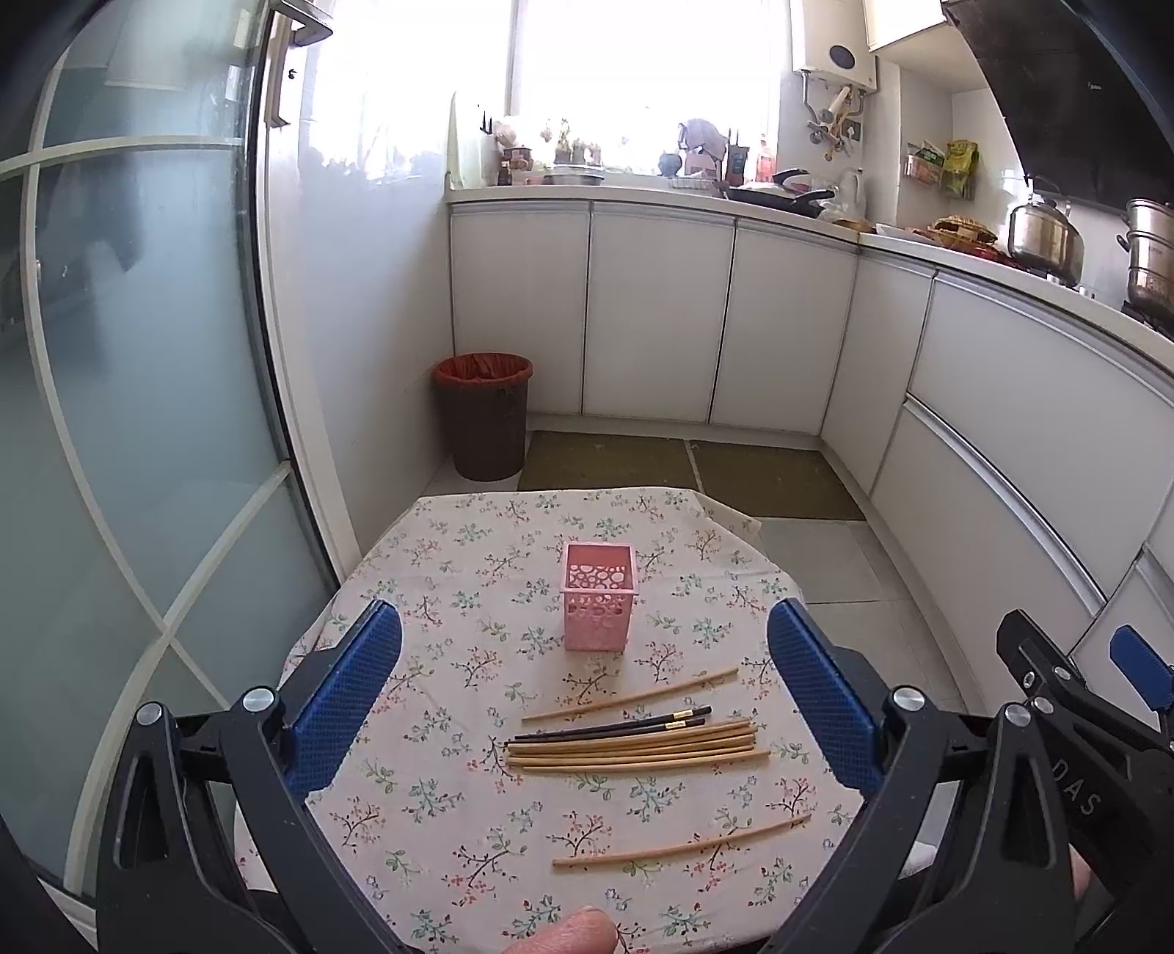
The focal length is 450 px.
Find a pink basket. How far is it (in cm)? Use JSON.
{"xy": [601, 594], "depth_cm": 42.6}
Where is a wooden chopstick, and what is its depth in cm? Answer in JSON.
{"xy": [711, 677], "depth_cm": 44.8}
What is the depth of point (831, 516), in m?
1.150
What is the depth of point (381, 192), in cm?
71.2
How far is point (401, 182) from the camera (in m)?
0.779
